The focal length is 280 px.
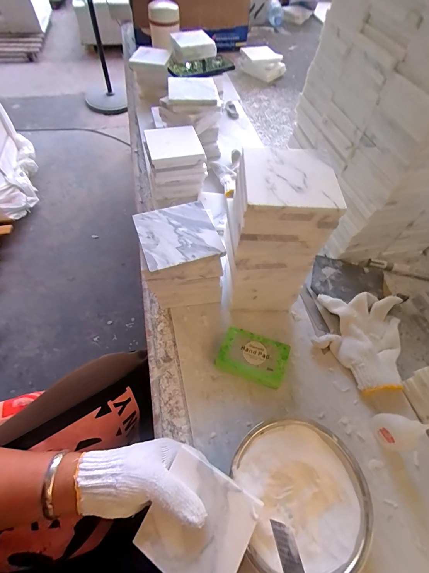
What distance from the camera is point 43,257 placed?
5.186ft

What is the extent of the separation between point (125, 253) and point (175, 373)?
4.285 feet

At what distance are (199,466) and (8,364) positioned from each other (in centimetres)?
131.9

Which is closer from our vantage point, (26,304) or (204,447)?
(204,447)

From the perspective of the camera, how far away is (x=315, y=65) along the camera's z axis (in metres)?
0.505

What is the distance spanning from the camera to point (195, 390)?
0.394 meters

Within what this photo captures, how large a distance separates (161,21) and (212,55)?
26.7cm

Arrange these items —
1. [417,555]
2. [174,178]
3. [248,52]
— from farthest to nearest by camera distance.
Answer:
[248,52] > [174,178] > [417,555]

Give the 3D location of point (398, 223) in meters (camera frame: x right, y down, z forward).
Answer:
(0.312, -0.107, 0.479)

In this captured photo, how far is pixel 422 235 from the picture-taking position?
1.743ft

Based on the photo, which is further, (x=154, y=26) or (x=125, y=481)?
(x=154, y=26)

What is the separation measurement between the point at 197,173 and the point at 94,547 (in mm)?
619

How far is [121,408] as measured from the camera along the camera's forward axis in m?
0.383

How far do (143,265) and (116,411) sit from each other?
19.9 centimetres

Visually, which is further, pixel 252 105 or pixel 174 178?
pixel 252 105

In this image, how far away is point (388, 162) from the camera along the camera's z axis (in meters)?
0.391

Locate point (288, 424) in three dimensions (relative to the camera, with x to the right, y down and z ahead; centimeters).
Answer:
(9.0, 16.9, 34.5)

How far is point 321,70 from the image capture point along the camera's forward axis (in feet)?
1.630

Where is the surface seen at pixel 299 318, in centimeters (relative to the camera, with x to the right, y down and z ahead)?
(13.9, 5.2, 46.3)

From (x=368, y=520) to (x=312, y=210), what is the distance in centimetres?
32.8

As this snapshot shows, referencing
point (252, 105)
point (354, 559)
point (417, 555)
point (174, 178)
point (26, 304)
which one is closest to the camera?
point (354, 559)

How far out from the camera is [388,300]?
44.4 centimetres

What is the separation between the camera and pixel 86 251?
1.607 meters
